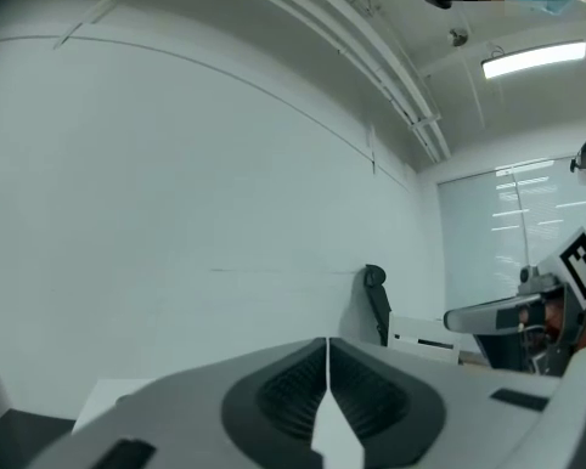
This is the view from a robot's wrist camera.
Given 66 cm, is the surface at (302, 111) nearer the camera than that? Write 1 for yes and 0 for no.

0

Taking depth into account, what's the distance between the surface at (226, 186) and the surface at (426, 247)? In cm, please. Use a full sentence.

The segment joining the surface at (226, 186) and the surface at (426, 247) has a length of 254.0 cm.

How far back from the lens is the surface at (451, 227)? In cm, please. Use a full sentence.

The distance from the camera to the surface at (451, 227) comes out to 189.7 cm.

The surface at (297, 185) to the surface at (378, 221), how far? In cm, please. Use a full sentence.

A straight line from the surface at (297, 185) to the surface at (378, 221) would be 87.2 cm long.

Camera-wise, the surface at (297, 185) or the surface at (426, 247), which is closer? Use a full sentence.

Of the surface at (297, 185) and the surface at (426, 247), the shallower in depth is the surface at (297, 185).

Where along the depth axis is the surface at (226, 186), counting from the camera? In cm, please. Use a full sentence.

The distance between the lens and the surface at (226, 186) is 83.6 cm.

